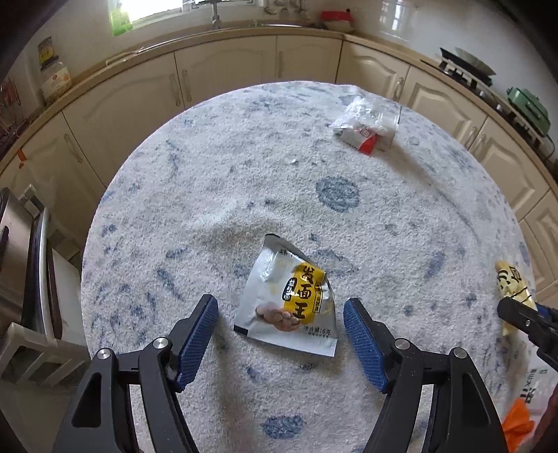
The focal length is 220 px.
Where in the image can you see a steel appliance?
(14, 261)

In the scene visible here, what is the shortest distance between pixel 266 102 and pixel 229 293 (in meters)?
0.26

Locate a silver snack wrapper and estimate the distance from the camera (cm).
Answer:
[289,300], 11.4 cm

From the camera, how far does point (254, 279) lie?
125 mm

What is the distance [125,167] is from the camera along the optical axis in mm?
186

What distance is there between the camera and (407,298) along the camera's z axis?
4.97 inches

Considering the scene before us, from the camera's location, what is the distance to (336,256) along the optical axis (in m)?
0.14

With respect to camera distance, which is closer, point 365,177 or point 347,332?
point 347,332

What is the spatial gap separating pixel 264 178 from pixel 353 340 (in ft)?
0.45

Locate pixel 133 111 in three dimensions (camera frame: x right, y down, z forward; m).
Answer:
(-0.499, -0.453, 0.510)

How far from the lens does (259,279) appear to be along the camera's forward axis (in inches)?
4.88

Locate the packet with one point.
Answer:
(513, 282)

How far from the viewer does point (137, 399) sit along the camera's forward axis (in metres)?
0.08

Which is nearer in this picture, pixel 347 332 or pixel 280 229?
pixel 347 332

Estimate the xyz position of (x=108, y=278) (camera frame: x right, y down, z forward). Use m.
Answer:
(-0.127, 0.026, 0.123)

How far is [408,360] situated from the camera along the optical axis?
0.198 feet

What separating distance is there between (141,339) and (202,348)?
0.06m

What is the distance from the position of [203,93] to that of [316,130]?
0.69 meters

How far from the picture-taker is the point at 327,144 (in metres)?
0.20

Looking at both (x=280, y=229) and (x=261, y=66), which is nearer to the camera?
(x=280, y=229)
